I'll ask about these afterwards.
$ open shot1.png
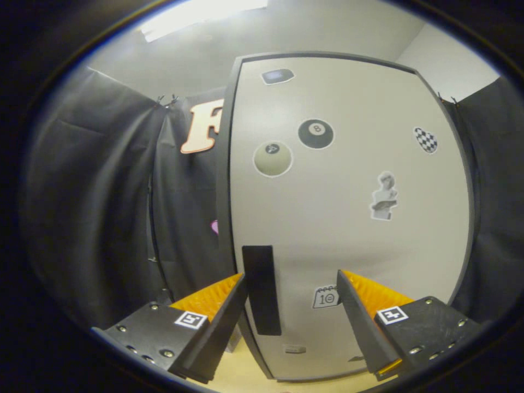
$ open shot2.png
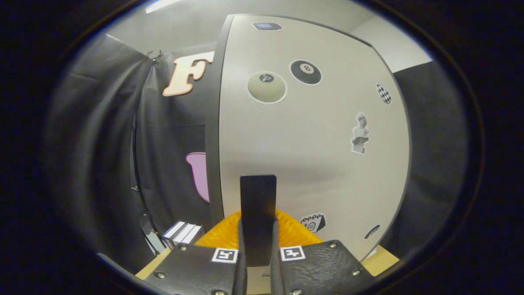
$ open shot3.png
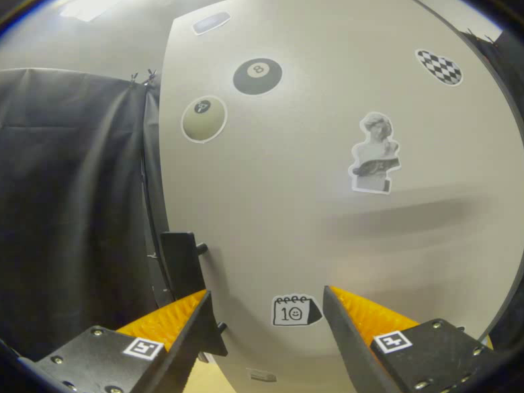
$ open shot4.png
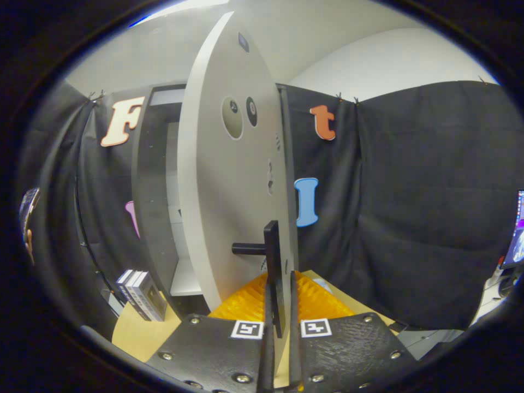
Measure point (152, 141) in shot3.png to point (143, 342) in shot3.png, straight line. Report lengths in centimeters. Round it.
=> 88
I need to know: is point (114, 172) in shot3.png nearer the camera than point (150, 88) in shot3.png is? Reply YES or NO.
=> YES
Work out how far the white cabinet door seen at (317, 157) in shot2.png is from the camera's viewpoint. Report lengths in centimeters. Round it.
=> 17
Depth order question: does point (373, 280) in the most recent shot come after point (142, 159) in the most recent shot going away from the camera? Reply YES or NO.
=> YES
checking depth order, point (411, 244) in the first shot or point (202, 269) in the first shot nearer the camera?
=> point (411, 244) in the first shot
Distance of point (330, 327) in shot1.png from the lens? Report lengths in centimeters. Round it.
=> 16
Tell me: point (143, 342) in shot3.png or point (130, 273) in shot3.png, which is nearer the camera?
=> point (143, 342) in shot3.png
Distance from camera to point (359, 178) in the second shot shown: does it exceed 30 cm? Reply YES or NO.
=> NO
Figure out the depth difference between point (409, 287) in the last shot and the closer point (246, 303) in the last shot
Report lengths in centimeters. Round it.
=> 63
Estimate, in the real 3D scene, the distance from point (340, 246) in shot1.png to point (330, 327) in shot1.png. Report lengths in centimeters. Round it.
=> 13
